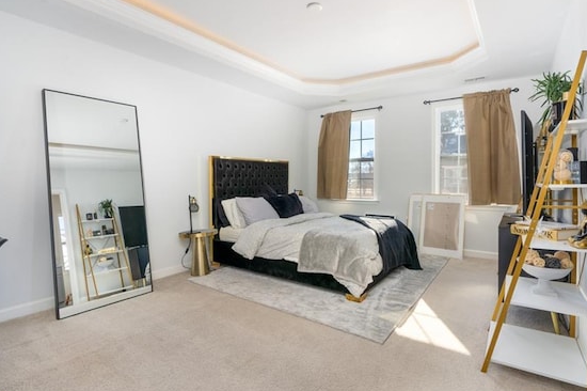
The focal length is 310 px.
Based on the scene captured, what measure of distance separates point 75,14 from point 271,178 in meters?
3.16

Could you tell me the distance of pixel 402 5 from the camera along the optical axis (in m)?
2.65

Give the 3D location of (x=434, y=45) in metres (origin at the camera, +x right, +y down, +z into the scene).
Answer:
(1.62, -1.72, 3.43)

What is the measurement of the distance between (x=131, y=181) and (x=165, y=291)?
1207 millimetres

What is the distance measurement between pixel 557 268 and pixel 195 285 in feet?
10.3

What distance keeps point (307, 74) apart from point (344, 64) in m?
0.63

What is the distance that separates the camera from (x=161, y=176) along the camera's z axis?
3.70m

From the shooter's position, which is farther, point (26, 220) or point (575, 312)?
point (26, 220)

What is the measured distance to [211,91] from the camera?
4.21m

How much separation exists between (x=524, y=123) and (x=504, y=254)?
1095mm

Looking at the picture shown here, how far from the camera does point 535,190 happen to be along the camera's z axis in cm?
222

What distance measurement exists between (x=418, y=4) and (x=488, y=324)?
8.91 ft

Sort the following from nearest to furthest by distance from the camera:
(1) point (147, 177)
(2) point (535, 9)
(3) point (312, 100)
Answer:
(2) point (535, 9) → (1) point (147, 177) → (3) point (312, 100)

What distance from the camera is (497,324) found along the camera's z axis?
1735 millimetres

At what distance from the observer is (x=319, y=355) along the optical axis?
6.67 ft

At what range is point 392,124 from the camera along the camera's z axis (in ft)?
16.5

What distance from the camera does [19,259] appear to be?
8.88ft

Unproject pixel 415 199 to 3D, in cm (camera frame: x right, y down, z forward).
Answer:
(195, 6, 484)

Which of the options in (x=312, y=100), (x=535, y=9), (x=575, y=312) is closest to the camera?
(x=575, y=312)

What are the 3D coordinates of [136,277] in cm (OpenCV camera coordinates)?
(-159, 82, 322)

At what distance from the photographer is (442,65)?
3.86 metres

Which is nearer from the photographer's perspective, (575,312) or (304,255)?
(575,312)

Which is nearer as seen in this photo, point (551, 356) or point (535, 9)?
point (551, 356)
